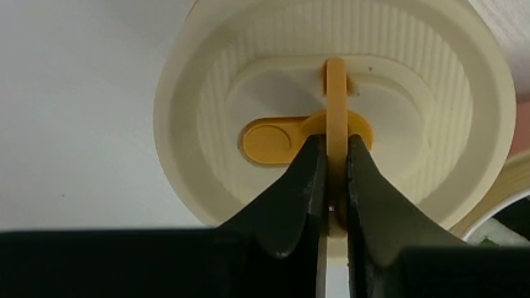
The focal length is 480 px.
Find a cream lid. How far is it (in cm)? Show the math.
Position in the image: (448, 79)
Edges: (162, 70), (510, 77)
Apparent span = sqrt((510 - 162)**2 + (77 - 70)**2) = 348 px
True span ~ 10.5 cm
Depth = focal length * true span / apparent span = 480 * 10.5 / 348 = 14.5 cm
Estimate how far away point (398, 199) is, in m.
0.093
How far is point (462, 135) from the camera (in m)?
0.157
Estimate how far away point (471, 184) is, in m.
0.161
